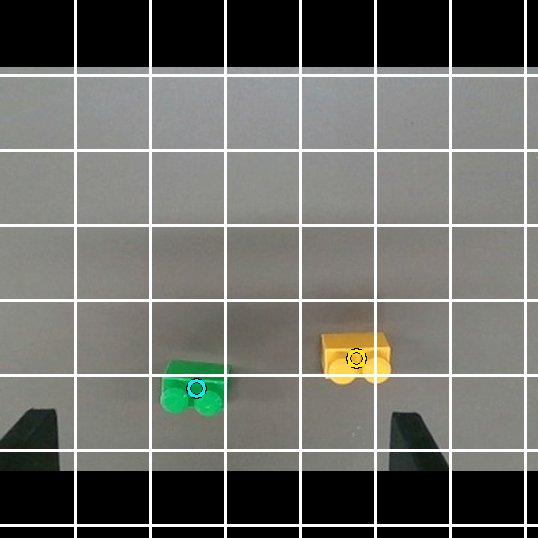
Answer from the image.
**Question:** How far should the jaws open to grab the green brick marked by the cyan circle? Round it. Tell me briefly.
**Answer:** Something like 6 cm.

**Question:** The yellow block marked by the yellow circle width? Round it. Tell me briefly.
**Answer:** roughly 6 cm

